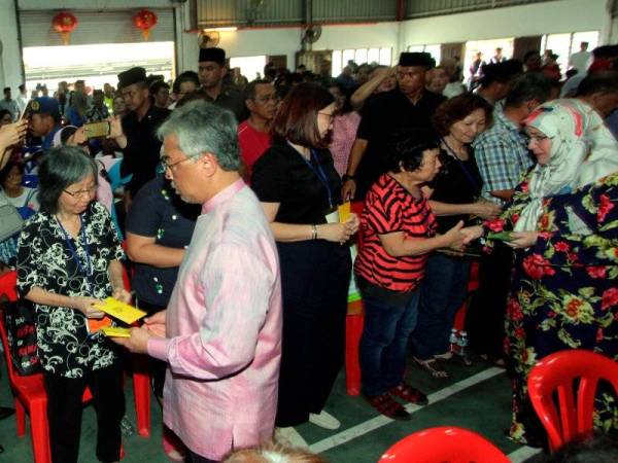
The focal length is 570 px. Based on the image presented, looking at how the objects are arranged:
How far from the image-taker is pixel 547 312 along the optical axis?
8.30ft

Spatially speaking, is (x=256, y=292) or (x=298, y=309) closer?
(x=256, y=292)

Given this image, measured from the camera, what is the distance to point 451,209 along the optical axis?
10.5 ft

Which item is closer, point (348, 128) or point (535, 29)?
point (348, 128)

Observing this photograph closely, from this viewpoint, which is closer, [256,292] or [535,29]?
[256,292]

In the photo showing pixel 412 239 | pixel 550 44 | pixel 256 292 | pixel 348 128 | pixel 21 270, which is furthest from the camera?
pixel 550 44

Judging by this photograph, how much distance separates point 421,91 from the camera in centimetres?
425

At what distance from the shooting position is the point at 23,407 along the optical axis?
2959 millimetres

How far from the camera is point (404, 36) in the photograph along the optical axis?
19.3m

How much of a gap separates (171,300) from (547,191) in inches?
68.8

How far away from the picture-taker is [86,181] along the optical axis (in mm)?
2293

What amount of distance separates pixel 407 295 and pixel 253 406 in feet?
4.65

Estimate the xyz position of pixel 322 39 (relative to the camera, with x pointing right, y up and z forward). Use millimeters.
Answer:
(433, 5989, 17797)

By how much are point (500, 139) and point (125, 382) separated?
2695 millimetres

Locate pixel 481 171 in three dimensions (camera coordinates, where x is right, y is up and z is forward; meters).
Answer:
(1.00, 0.35, 3.32)

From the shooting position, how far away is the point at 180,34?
14.9 m

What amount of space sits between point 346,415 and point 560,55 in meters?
14.1

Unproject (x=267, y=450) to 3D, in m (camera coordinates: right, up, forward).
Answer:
(-0.08, -0.44, 1.14)

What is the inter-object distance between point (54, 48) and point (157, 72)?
2.58 meters

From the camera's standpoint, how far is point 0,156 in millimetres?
2744

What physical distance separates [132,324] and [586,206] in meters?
1.86

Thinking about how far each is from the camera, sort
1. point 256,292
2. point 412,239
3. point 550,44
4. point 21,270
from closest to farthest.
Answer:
1. point 256,292
2. point 21,270
3. point 412,239
4. point 550,44

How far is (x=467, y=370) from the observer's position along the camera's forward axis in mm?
3695
